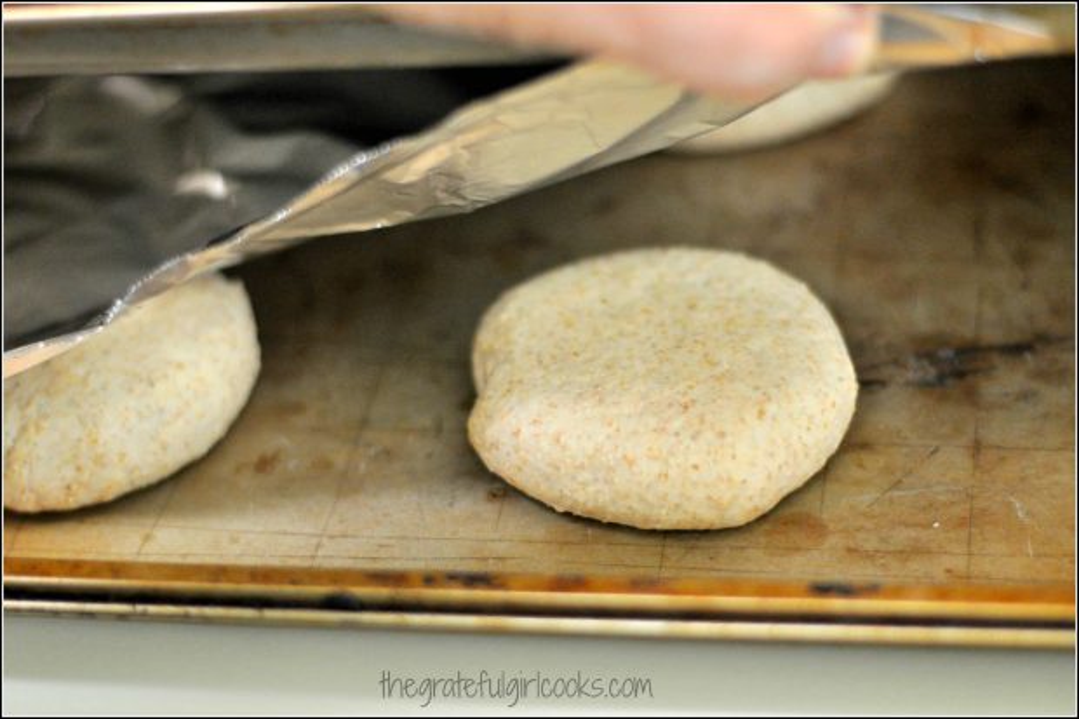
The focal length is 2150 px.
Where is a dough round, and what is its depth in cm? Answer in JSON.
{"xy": [660, 387], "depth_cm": 52.4}
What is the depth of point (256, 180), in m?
0.579
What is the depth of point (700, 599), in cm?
48.9
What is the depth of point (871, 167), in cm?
64.5
